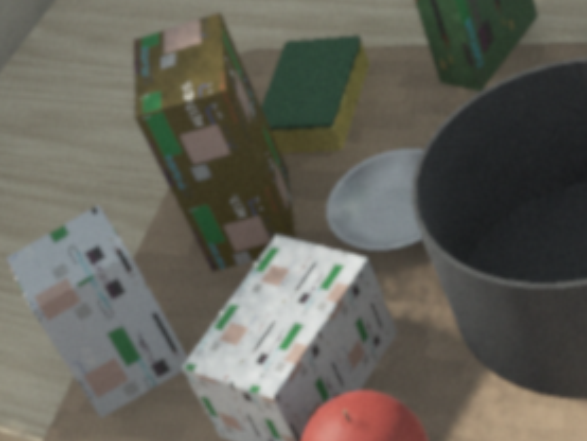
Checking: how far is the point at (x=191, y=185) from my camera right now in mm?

1103mm

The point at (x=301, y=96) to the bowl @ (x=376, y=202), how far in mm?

122mm

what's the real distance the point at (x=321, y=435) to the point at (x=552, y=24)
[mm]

465mm

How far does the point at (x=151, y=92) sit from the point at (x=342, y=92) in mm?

204mm

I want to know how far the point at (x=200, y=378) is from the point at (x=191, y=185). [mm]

169mm

